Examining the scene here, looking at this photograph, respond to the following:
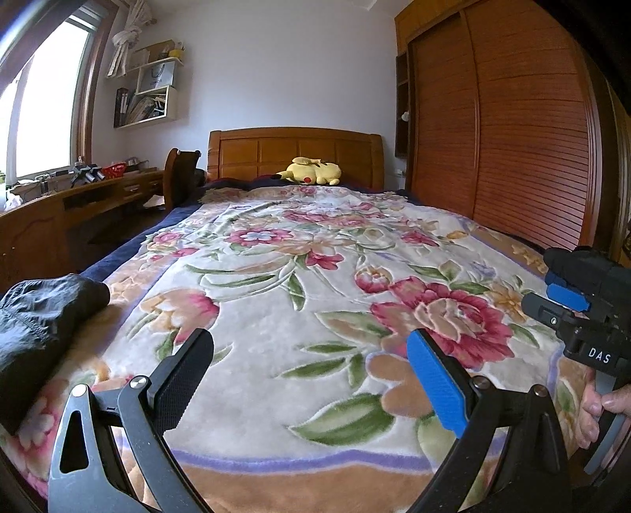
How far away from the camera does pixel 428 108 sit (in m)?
1.209

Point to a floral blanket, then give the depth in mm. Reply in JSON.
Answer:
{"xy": [300, 316], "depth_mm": 351}

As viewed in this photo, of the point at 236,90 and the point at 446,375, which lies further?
the point at 236,90

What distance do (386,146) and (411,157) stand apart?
0.402 m

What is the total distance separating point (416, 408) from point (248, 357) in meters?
0.194

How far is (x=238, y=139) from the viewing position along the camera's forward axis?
160.1cm

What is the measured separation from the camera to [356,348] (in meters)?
0.288

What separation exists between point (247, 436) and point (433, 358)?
0.578 ft

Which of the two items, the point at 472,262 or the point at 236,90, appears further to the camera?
the point at 236,90

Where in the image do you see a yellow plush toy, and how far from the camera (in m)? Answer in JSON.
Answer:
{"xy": [312, 172], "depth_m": 1.557}

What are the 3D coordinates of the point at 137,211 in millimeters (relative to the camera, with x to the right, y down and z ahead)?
(-1083, -341, 1245)

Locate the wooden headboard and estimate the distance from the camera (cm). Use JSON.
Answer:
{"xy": [296, 154], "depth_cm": 169.5}

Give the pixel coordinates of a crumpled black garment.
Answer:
[43,316]

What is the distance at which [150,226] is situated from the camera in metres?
1.046

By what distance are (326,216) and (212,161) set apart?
1166mm

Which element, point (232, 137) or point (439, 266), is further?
point (232, 137)

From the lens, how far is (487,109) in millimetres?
726

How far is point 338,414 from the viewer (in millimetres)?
198

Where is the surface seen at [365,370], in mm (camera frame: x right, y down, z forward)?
(64, 118, 252)

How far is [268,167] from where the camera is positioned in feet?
5.550

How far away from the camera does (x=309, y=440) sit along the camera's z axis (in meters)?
0.171
